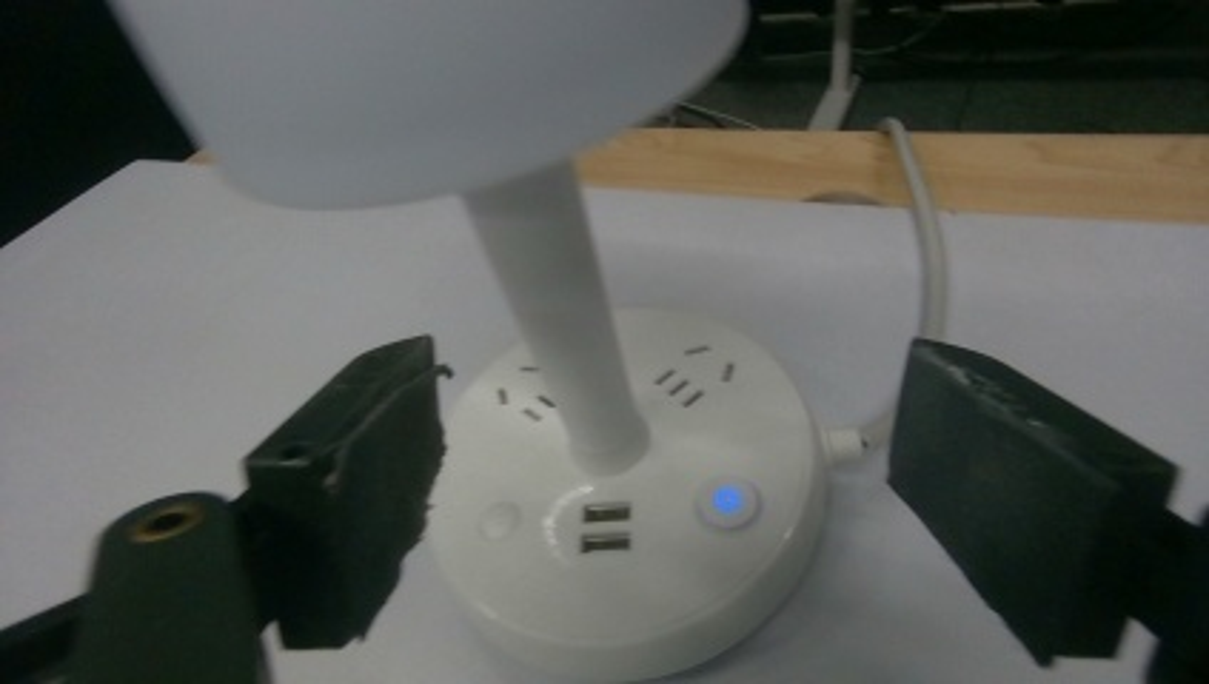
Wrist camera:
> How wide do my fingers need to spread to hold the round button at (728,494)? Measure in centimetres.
1.6 centimetres.
